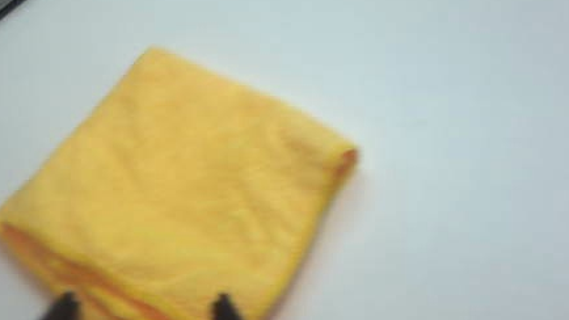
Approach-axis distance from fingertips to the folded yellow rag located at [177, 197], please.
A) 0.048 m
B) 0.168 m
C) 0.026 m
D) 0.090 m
B) 0.168 m
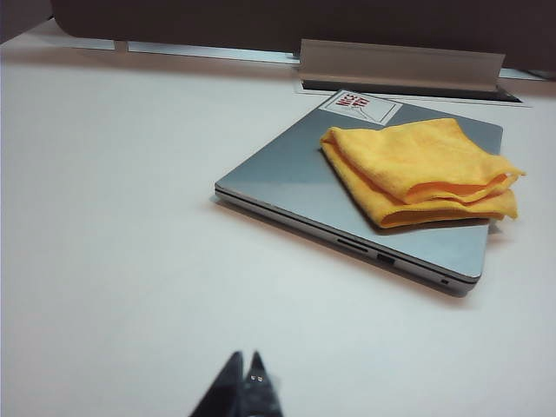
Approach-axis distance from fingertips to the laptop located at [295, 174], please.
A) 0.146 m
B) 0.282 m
B) 0.282 m
